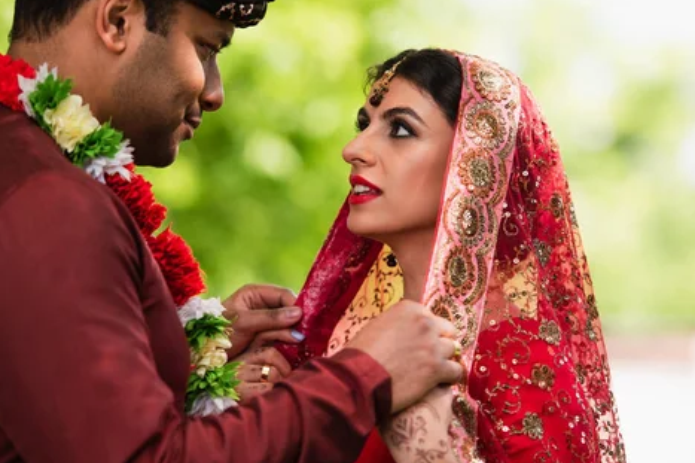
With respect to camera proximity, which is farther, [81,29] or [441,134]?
[441,134]

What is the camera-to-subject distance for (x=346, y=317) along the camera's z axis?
4.29 m

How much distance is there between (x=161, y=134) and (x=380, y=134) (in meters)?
1.19

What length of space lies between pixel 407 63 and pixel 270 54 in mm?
5343

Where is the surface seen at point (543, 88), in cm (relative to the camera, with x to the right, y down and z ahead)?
(221, -161, 1482)

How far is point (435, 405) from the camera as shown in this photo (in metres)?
3.00

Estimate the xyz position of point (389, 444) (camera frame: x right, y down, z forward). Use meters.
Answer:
(0.10, 0.49, 3.04)

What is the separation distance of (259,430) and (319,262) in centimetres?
189

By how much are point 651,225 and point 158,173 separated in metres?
11.6

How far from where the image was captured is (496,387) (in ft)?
11.9

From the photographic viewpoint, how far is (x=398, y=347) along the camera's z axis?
8.91 feet

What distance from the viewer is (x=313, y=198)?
1009 cm

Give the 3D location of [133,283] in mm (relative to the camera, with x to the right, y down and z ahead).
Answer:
(-407, 99, 2488)

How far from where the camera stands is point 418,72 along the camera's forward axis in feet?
13.3

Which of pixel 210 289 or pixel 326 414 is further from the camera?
pixel 210 289

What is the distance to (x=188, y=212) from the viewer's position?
9943mm

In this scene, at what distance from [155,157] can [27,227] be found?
73 cm

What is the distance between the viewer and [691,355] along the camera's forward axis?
16187 mm

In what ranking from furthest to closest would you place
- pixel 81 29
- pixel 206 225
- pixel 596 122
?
pixel 596 122 → pixel 206 225 → pixel 81 29

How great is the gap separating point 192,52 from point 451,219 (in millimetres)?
1015

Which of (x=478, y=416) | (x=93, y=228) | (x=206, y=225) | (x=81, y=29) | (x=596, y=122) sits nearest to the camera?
(x=93, y=228)

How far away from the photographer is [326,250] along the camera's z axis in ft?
14.3
